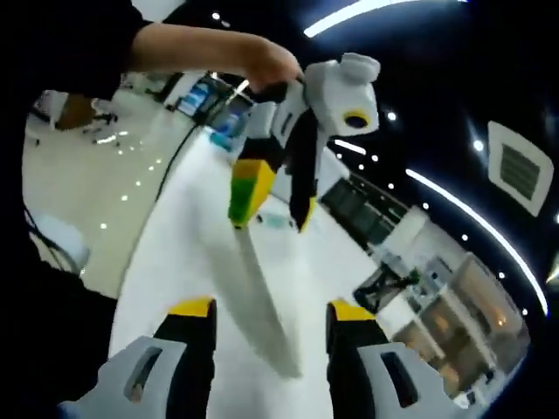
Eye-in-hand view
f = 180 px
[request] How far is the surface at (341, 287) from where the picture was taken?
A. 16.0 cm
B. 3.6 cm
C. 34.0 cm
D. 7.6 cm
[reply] C
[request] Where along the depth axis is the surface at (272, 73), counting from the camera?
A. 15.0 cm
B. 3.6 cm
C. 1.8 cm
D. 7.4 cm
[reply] A
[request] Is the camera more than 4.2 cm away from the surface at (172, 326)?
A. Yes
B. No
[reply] A
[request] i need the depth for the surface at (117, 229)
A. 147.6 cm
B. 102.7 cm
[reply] B
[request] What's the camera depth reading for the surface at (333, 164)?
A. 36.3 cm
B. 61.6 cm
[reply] B
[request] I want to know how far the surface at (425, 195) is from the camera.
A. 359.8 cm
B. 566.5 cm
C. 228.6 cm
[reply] A
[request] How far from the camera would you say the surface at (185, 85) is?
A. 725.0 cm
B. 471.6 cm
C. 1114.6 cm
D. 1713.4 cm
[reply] B
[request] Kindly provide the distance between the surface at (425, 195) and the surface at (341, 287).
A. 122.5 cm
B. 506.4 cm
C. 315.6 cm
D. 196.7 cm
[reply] B
